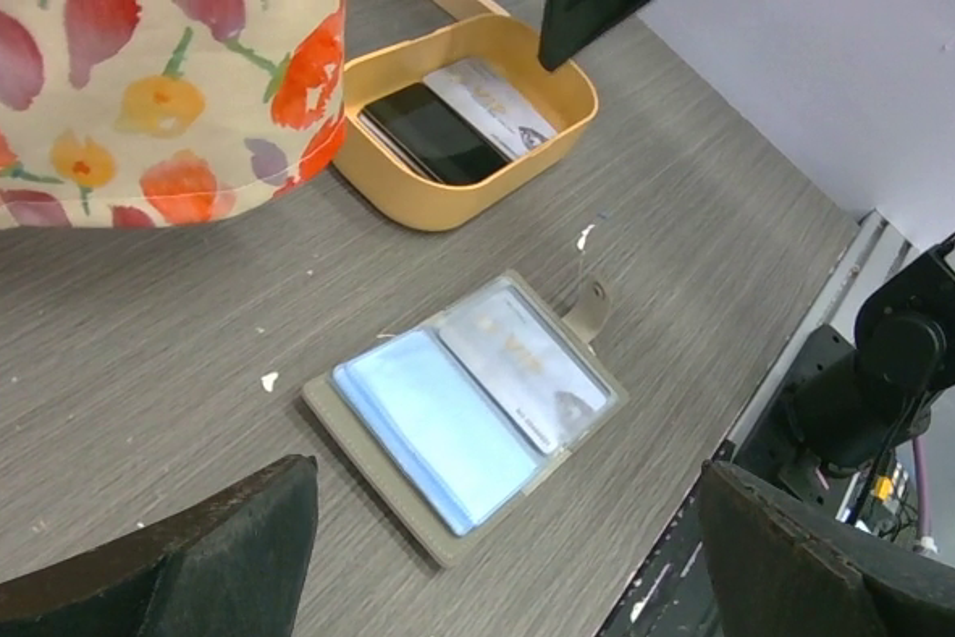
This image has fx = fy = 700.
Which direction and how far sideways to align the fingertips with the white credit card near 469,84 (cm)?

3.0cm to the left

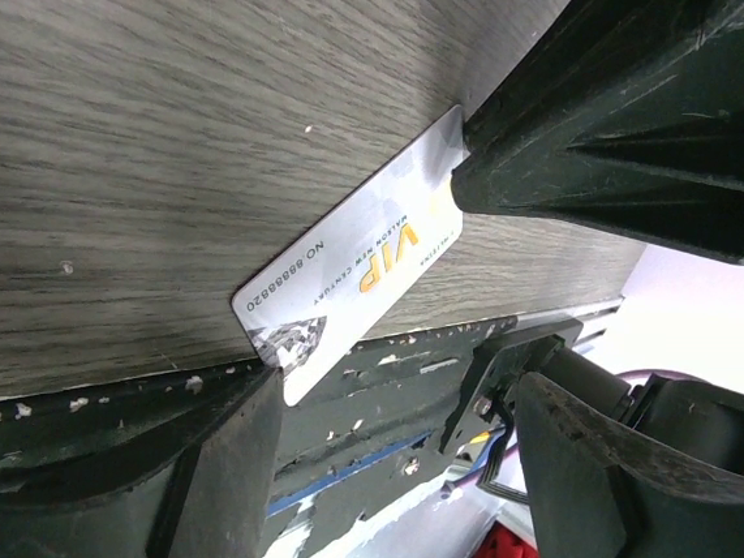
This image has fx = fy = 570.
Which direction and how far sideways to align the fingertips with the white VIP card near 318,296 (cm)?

2.0cm to the left

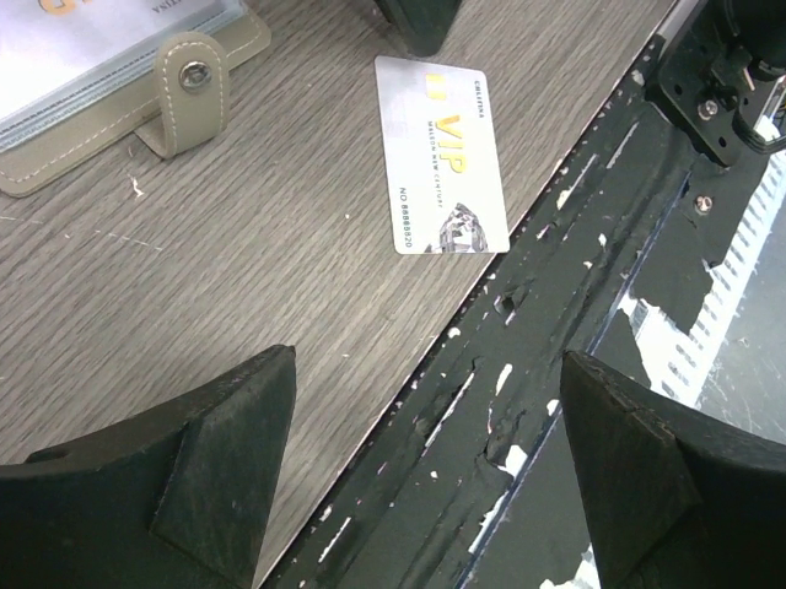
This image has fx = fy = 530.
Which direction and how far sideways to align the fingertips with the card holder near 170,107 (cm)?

7.7cm to the left

